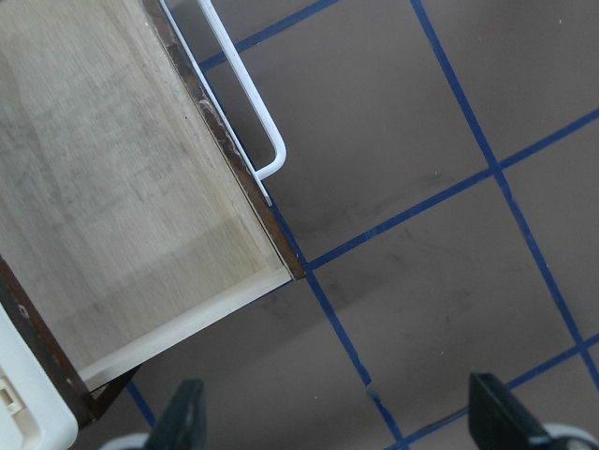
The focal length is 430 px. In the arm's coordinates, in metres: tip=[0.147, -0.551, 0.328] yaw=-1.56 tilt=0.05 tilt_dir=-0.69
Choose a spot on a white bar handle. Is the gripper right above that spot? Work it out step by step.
White bar handle: at (267, 171)
Spot straight below the gripper: (304, 261)
Offset right in the image ≈ -0.031 m
Offset up in the image ≈ 0.091 m
Image right, in the arm's axes = (cos(yaw), sin(yaw)) = (cos(-1.56), sin(-1.56)) = (0.011, -1.000)
Image up, in the arm's axes = (-sin(yaw), cos(yaw)) = (1.000, 0.011)
Move = offset right * image right + offset up * image up = -0.031 * (0.011, -1.000) + 0.091 * (1.000, 0.011) = (0.091, 0.032) m
Goal = tip + move = (0.147, -0.551) + (0.091, 0.032) = (0.238, -0.519) m
Length of the move = sqrt(0.091^2 + 0.032^2) = 0.096 m
Lined up (within 0.02 m)? 0.096 >= 0.02, so no
